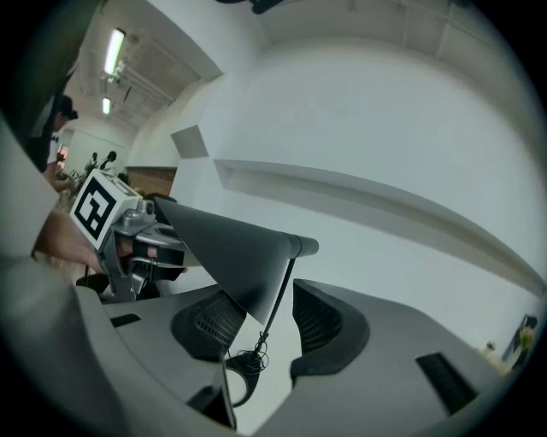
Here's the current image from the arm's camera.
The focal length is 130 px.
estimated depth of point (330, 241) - 581 mm
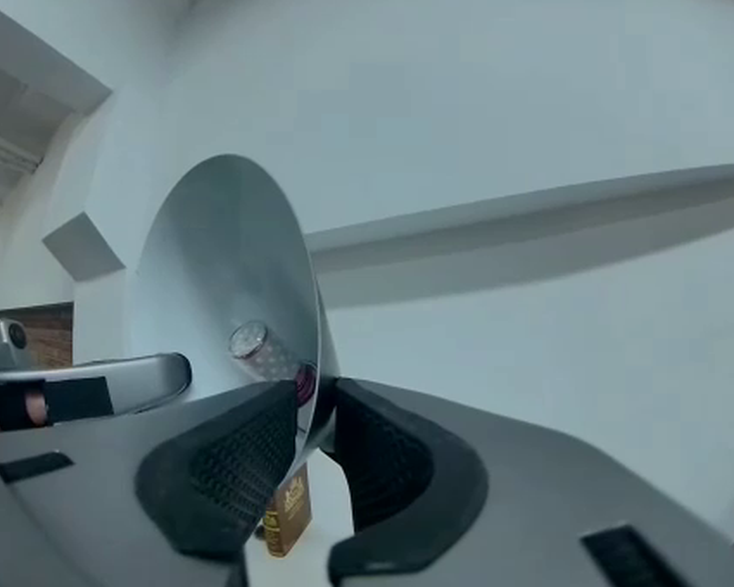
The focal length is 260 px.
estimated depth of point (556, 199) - 493 mm
